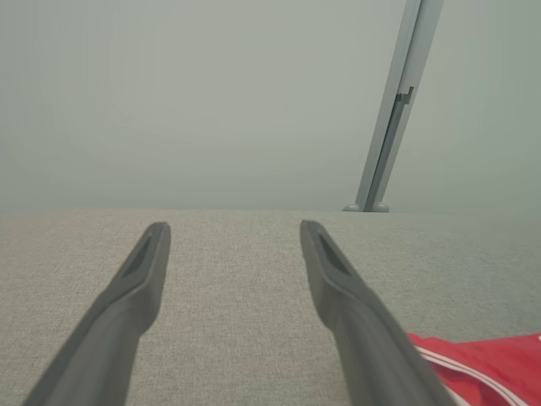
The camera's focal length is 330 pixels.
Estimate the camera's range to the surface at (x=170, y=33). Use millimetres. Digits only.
549
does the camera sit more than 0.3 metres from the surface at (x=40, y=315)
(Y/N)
N
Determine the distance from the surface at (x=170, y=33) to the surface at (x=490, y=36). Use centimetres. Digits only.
62.1
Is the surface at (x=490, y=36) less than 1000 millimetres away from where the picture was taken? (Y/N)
Y
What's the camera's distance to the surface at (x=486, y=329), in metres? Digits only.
0.271
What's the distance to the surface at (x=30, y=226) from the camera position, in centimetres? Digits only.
34.7
